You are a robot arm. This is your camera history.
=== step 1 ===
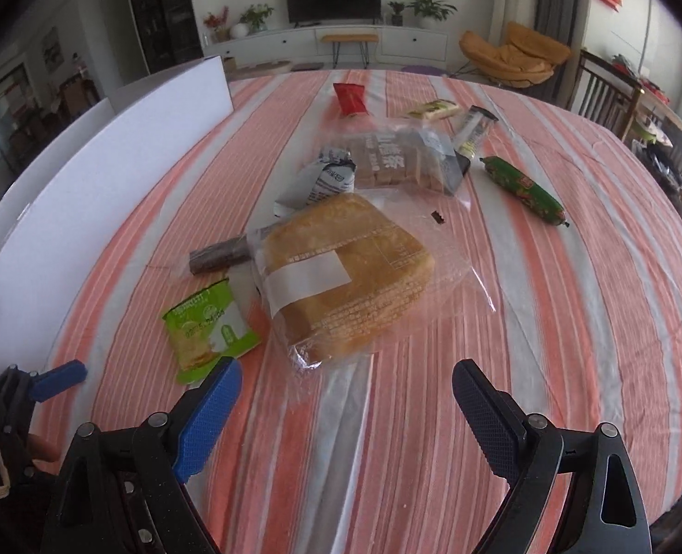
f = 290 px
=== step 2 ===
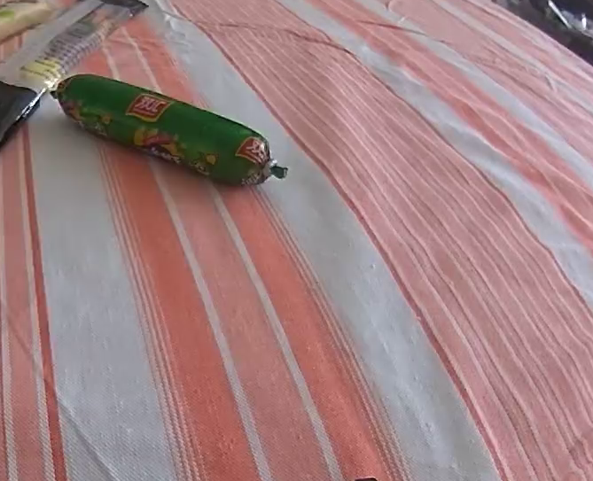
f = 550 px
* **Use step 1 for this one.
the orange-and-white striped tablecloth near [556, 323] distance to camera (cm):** 16
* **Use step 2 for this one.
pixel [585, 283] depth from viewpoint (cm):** 21
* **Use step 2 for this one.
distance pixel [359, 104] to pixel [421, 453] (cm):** 19
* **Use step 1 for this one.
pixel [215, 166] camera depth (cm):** 28
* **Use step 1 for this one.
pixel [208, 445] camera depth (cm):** 8
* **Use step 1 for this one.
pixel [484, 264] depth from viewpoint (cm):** 19
